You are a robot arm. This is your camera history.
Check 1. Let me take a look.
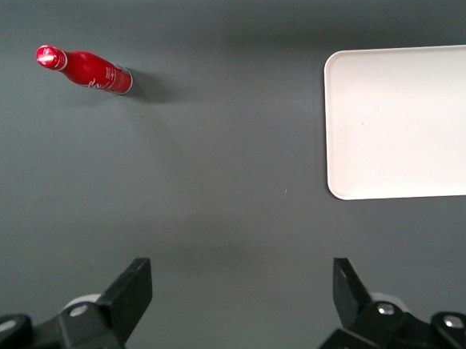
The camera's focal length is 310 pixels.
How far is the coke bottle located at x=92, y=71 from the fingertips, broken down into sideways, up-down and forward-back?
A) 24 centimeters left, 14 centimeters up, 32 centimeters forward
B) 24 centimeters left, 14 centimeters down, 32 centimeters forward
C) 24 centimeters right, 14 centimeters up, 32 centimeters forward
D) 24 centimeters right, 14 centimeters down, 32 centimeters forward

A

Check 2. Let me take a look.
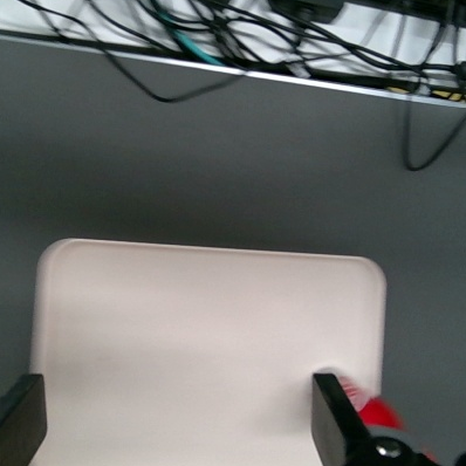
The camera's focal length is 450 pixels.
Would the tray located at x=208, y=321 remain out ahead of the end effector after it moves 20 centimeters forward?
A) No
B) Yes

B

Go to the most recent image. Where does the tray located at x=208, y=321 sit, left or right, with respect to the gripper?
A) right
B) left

A

